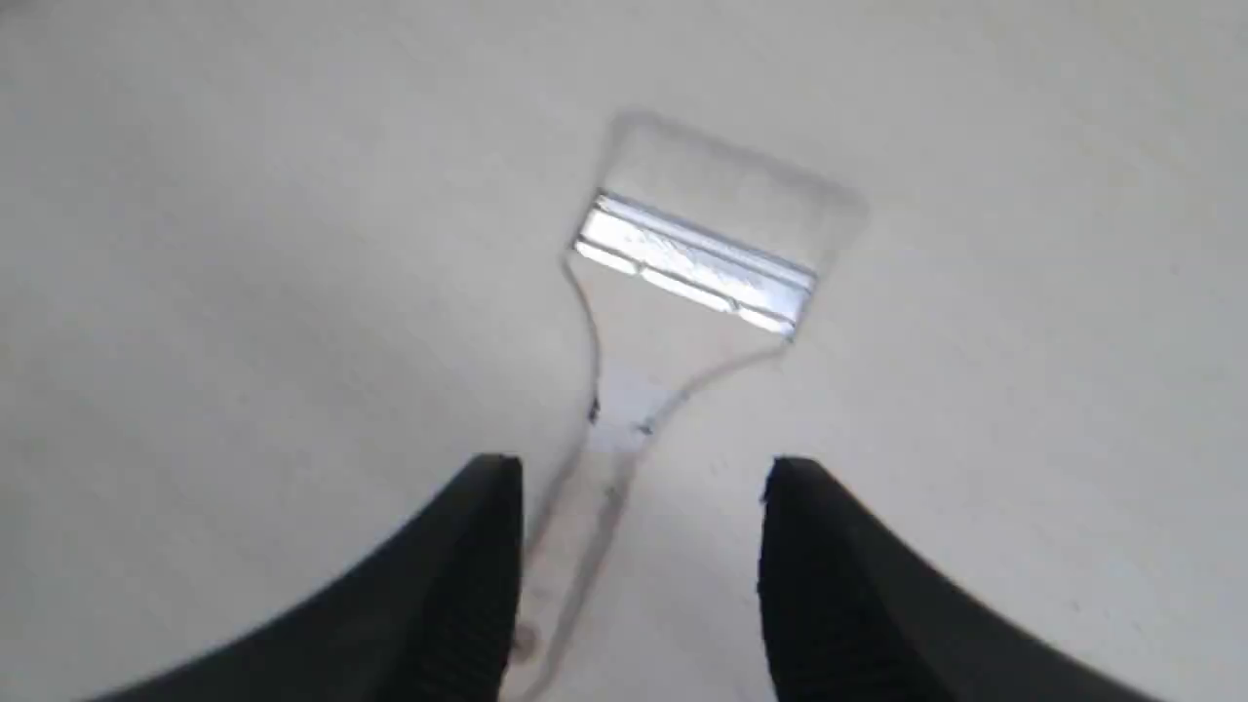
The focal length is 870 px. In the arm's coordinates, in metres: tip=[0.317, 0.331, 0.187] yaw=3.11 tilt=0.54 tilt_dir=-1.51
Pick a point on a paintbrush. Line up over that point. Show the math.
Paintbrush: at (697, 263)
Where the gripper would land: (661, 491)
Gap right in the image ≈ 0.013 m
Gap up in the image ≈ 0.089 m
Image right, in the arm's axes = (cos(yaw), sin(yaw)) = (cos(3.11), sin(3.11)) = (-1.000, 0.032)
Image up, in the arm's axes = (-sin(yaw), cos(yaw)) = (-0.032, -1.000)
Move = gap right × image right + gap up × image up = 0.013 × (-1.000, 0.032) + 0.089 × (-0.032, -1.000) = (-0.016, -0.089) m
Target = tip + move = (0.317, 0.331) + (-0.016, -0.089) = (0.301, 0.242) m
Distance to move = √((-0.016)² + (-0.089)²) = 0.090 m
Lined up to begin with (within 0.02 m)? 0.090 ≥ 0.02, so no
